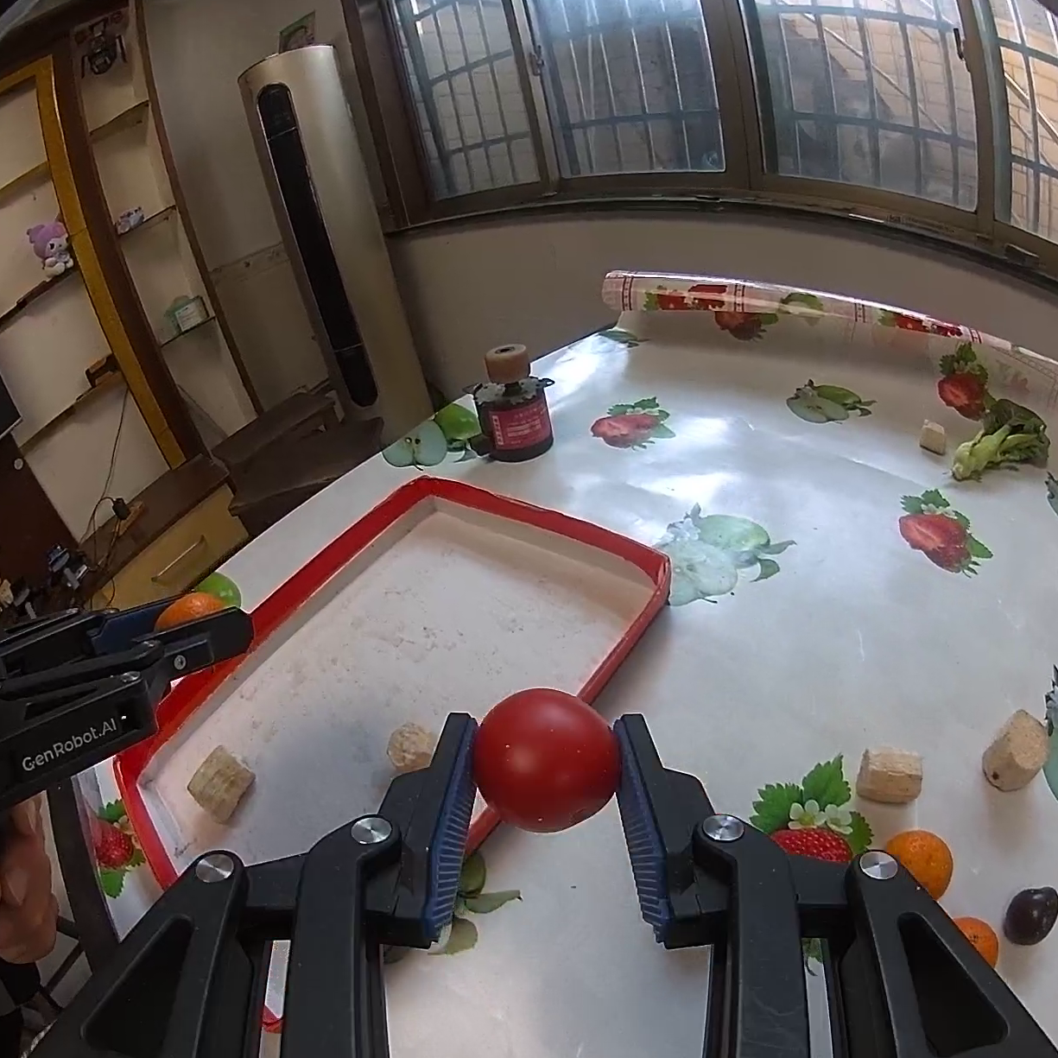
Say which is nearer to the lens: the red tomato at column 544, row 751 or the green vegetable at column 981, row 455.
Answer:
The nearer one is the red tomato.
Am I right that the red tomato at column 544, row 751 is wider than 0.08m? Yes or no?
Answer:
No
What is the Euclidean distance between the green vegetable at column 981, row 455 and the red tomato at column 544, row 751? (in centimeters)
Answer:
Looks like 43.7cm.
